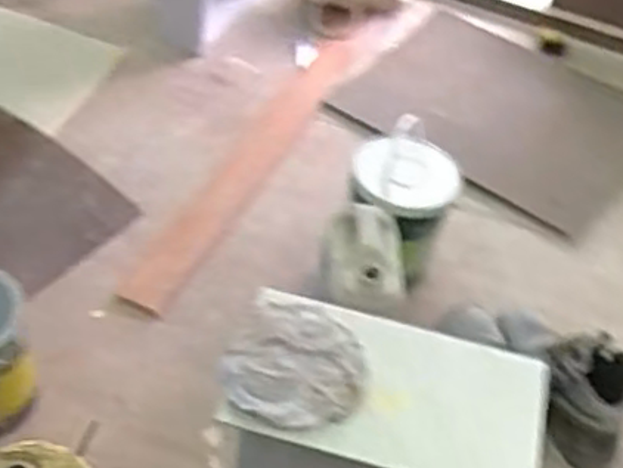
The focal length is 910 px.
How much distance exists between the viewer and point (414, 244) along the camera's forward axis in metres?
1.529

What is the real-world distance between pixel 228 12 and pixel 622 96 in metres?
0.911

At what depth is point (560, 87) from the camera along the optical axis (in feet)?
6.797

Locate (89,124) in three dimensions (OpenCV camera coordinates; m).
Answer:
(-0.434, -0.212, 1.783)

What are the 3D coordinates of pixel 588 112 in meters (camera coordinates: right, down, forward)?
(0.592, -0.257, 2.018)

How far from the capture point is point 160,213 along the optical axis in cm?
171.8

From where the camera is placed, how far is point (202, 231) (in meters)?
1.627

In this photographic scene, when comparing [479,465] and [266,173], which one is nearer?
[479,465]

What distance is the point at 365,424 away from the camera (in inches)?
38.95

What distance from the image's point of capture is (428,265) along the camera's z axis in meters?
1.651

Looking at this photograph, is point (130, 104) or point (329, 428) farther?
point (130, 104)

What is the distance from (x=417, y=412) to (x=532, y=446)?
13.0 centimetres

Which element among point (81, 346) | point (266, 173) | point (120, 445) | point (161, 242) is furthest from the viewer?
point (266, 173)

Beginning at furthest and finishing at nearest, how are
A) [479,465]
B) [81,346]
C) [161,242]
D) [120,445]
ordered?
1. [161,242]
2. [81,346]
3. [120,445]
4. [479,465]

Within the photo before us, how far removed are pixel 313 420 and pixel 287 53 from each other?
1291 millimetres

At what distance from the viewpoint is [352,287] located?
1330 mm

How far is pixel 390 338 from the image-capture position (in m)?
1.085

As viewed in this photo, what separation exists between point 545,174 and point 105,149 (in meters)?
0.921

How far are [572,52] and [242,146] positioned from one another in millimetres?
818

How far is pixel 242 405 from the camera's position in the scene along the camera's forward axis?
0.967 meters

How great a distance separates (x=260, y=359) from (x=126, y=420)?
435 millimetres

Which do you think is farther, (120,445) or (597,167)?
(597,167)

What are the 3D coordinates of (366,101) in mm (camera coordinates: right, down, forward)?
(118, -284, 2004)
